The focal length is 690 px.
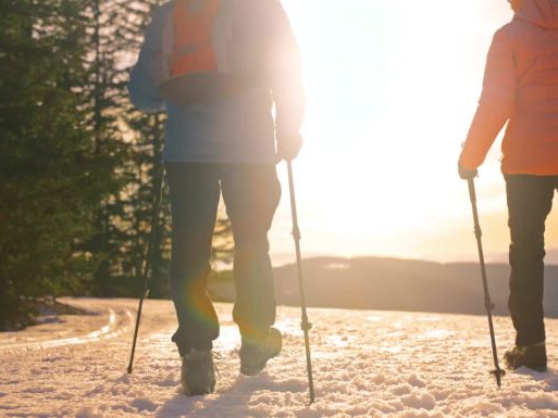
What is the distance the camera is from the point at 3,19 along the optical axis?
9.82 meters

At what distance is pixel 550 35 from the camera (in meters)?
4.31

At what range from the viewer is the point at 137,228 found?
87.3 ft

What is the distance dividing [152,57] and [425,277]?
19.8 meters

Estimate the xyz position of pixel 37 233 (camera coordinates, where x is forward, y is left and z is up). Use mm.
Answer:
(9902, 3402, -353)

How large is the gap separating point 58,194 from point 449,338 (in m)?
5.57

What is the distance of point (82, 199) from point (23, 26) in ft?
9.35

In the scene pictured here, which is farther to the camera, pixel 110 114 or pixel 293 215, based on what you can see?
pixel 110 114

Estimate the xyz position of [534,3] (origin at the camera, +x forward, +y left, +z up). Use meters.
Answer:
(4.36, -1.63, 1.31)

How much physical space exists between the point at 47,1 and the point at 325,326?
6348mm

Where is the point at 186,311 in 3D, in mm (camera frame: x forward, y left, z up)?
(4170, 553, -612)

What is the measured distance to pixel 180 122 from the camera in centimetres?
426

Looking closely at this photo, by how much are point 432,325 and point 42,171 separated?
222 inches

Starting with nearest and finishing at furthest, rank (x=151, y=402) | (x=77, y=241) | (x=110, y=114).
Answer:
(x=151, y=402) < (x=77, y=241) < (x=110, y=114)

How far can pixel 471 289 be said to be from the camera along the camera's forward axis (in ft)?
65.8

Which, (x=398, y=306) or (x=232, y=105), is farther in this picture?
(x=398, y=306)

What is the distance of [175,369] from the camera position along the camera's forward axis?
4.94 meters

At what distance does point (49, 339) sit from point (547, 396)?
19.0ft

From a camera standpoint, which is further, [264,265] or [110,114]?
[110,114]

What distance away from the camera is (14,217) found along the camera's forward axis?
9.73 meters

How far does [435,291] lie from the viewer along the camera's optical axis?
21.9 m

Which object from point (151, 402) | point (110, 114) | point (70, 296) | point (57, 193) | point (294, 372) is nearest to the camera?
point (151, 402)

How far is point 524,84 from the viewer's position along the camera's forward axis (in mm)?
4359
